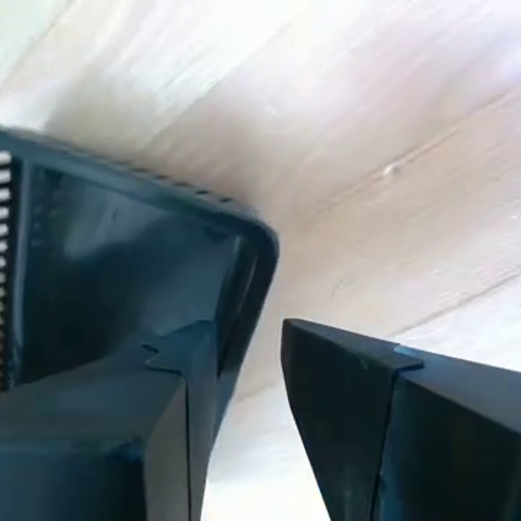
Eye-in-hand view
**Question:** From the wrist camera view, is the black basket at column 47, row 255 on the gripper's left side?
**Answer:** yes

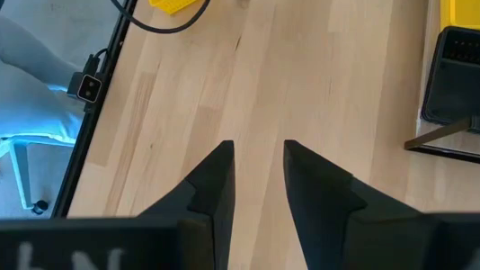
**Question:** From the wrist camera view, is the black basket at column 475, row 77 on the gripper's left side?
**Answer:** no

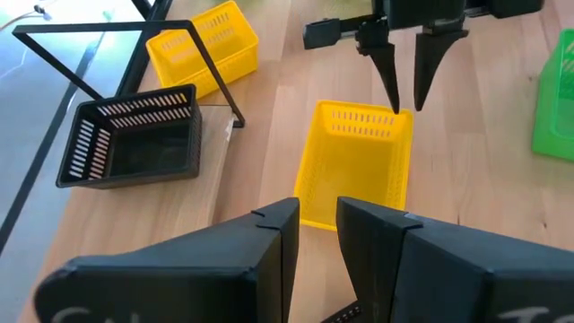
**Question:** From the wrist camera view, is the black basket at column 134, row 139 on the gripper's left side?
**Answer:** yes

